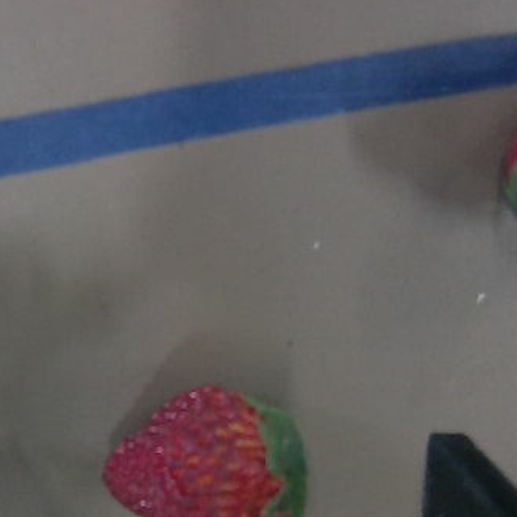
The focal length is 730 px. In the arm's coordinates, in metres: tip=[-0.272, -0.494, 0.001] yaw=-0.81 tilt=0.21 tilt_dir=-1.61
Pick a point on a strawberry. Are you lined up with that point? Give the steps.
Strawberry: at (213, 474)
Going straight down, the gripper lands at: (204, 454)
Offset right in the picture ≈ -0.004 m
Offset up in the picture ≈ 0.013 m, after correcting for the viewing angle (in raw pixels, the point is below the landing spot)
Picture right, in the arm's axes = (cos(yaw), sin(yaw)) = (cos(-0.81), sin(-0.81)) = (0.689, -0.724)
Picture up, in the arm's axes = (-sin(yaw), cos(yaw)) = (0.724, 0.689)
Move = offset right × picture right + offset up × picture up = -0.004 × (0.689, -0.724) + 0.013 × (0.724, 0.689) = (0.007, 0.012) m
New position = tip + move = (-0.272, -0.494) + (0.007, 0.012) = (-0.265, -0.482) m
Length of the move = √(0.007² + 0.012²) = 0.014 m
Lined up (within 0.02 m)? 0.014 < 0.02, so yes
